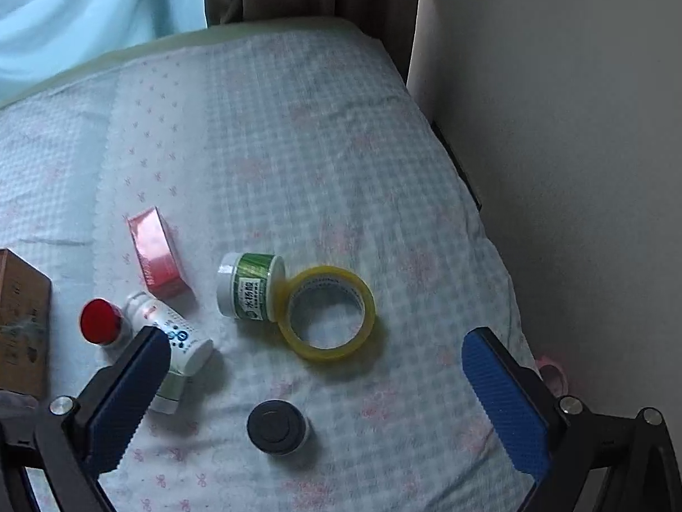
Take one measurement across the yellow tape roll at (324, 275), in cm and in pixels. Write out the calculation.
Physical span ≈ 9.5 cm
Edges: (318, 361), (337, 267)
Apparent span = √((337 - 318)² + (361 - 267)²) = 96 px
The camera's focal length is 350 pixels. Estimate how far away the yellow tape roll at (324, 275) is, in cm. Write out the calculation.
Distance = focal length · physical span / apparent span = 350 · 9.5 / 96 = 34.6 cm
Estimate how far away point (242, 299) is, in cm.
31.1
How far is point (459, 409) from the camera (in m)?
0.304
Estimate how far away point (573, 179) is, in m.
0.384
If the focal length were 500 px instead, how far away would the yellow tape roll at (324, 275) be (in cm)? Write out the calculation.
Distance = focal length · physical span / apparent span = 500 · 9.5 / 96 = 49.5 cm
